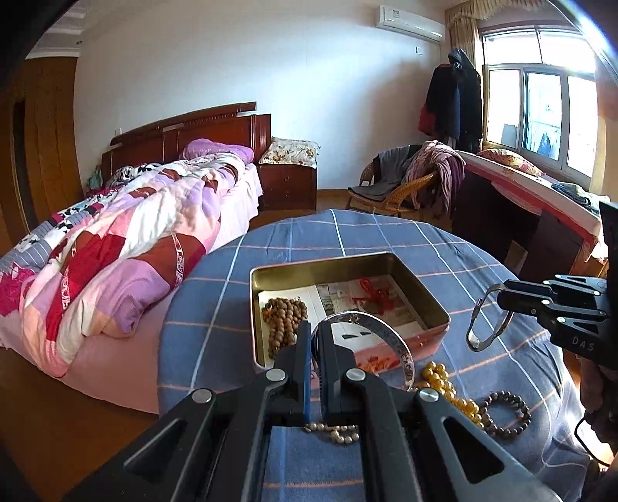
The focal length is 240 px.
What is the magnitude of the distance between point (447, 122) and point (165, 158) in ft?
8.854

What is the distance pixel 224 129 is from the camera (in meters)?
1.857

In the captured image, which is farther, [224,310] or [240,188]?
[240,188]

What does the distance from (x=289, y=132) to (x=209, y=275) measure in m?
2.235

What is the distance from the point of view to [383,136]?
2.204m

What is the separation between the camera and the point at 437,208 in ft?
3.557

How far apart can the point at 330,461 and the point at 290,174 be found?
2115 millimetres

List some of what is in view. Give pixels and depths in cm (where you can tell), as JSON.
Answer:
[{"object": "red knotted cord", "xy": [373, 295]}, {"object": "wicker chair", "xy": [402, 197], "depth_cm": 111.0}, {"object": "watch band", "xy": [477, 328]}, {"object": "bed", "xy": [135, 232], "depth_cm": 61.6}, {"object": "dark bead bracelet", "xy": [506, 413]}, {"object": "pink tin", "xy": [425, 295], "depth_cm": 25.4}]

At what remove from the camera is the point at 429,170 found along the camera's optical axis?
1014 mm

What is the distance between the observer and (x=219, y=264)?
1.189 ft

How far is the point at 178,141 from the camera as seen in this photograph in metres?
1.838

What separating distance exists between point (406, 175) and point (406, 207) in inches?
7.43

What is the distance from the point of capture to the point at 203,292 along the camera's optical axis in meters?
0.309

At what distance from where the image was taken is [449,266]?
1.218 ft

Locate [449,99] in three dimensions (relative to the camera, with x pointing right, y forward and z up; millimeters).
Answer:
(1217, 1438, 1477)

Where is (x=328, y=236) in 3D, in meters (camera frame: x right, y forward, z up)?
(0.032, 0.453, 0.058)

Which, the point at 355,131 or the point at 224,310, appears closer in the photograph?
the point at 224,310

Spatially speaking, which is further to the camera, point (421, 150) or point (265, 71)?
point (265, 71)
